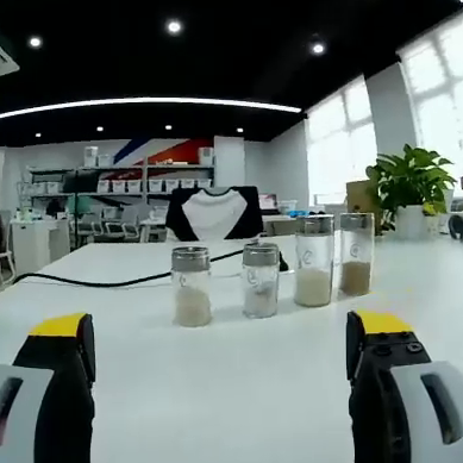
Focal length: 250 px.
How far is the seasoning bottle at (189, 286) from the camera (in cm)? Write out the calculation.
Actual size ~ 3.8 cm
Edge pixels: (174, 287), (208, 286)
Size in pixels = sqrt((208 - 174)**2 + (287 - 286)**2) = 34 px
Distance = focal length * actual size / size in pixels = 250 * 3.8 / 34 = 27.9 cm
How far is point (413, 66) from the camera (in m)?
1.835
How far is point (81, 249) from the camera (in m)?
0.798
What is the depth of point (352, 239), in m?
0.326
